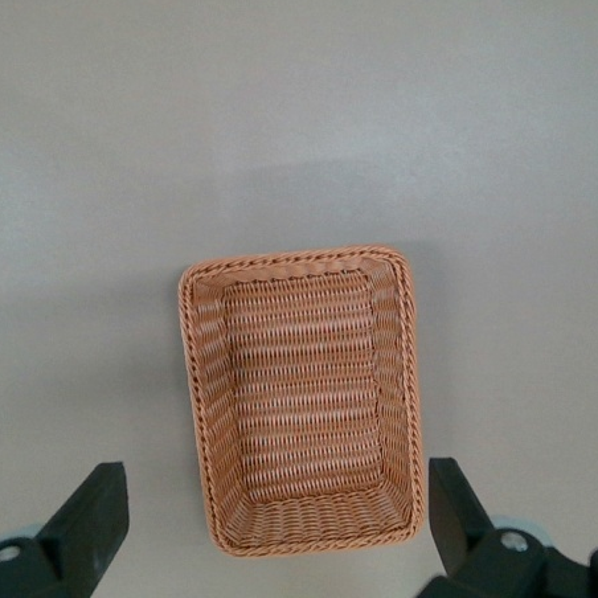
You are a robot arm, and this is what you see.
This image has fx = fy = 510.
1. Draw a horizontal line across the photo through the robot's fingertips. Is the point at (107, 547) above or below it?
In the photo, the point at (107, 547) is below the robot's fingertips.
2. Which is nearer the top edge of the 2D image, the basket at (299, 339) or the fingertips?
The basket at (299, 339) is closer to the top edge than the fingertips.
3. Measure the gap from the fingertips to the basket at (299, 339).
That's about 16.9 inches.
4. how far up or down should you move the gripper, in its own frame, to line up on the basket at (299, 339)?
It's 2.2 inches down in the gripper's frame.
